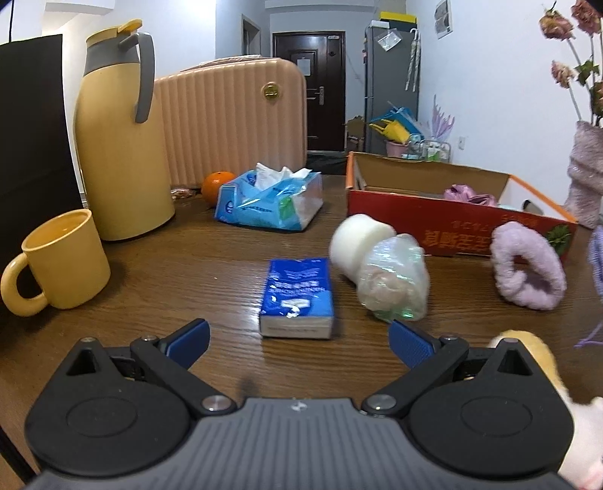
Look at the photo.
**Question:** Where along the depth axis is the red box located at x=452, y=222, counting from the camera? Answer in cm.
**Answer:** around 27.4 centimetres

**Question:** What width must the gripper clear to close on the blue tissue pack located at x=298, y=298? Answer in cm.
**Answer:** around 5.2 centimetres

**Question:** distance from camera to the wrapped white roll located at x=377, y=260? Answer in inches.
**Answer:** around 8.0 inches

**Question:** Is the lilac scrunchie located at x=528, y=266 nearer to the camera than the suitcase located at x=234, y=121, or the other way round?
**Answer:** the lilac scrunchie

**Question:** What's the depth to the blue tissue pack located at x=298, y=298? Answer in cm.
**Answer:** around 20.6 centimetres

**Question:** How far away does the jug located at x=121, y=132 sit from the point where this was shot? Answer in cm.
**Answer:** around 28.1 centimetres

